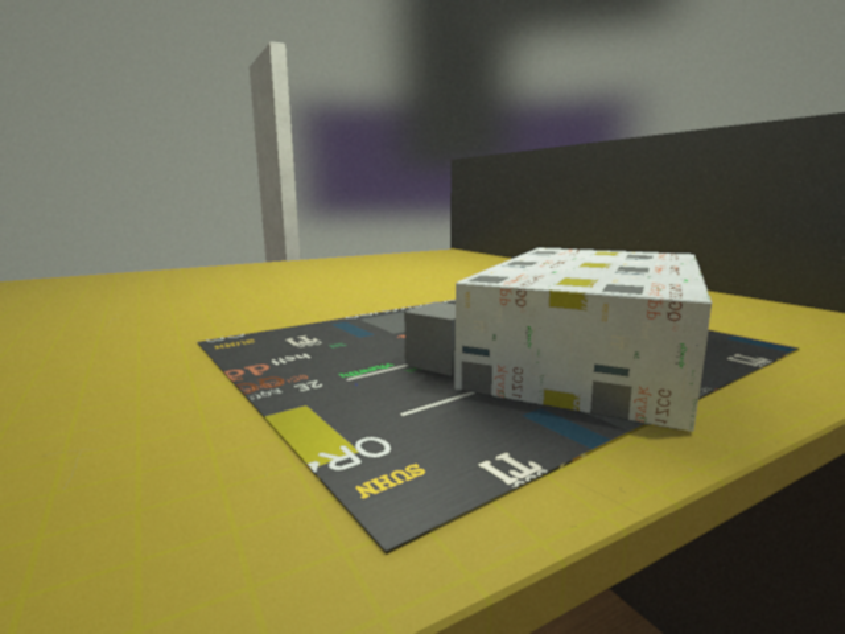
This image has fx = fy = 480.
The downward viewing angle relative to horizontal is 14°.
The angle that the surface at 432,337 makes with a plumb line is 0°.
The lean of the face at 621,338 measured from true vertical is 0°.
